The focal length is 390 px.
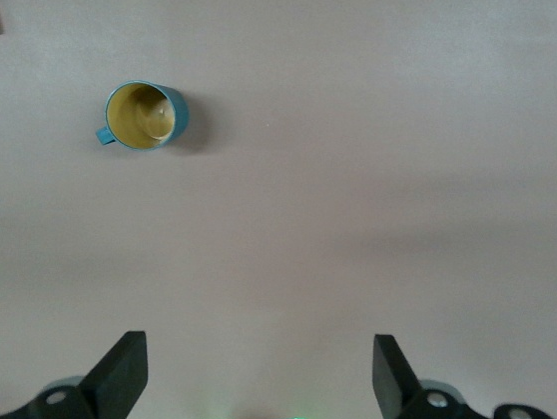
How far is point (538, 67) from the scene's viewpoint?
0.538 meters

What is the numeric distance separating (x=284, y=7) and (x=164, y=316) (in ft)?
1.642

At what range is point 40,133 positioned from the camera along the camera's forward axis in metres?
0.550

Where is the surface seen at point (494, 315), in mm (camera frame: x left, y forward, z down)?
(-369, 648, 181)

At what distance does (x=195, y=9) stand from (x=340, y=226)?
0.370m

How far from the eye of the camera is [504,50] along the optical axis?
0.531 meters

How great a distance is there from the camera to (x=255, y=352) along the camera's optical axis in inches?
25.87

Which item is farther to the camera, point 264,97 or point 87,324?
point 87,324

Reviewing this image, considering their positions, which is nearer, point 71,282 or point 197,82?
point 197,82

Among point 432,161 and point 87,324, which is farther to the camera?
point 87,324

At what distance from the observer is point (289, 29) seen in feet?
1.703

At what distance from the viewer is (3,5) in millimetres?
504

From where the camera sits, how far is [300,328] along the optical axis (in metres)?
0.646

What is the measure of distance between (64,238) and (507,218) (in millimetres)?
691

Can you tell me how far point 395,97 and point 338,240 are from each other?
0.752 ft

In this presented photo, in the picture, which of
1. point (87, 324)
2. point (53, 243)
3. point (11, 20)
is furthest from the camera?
point (87, 324)

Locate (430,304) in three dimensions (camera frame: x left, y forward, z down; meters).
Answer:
(-0.254, 0.639, 0.158)

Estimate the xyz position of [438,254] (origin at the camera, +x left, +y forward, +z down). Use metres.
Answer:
(-0.258, 0.615, 0.072)

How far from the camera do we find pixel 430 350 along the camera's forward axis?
66.5 cm

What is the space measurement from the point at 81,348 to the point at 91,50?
0.467 metres

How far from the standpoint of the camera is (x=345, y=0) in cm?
51.0

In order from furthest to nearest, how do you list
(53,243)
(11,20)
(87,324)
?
(87,324) → (53,243) → (11,20)

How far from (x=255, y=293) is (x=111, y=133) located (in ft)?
1.059
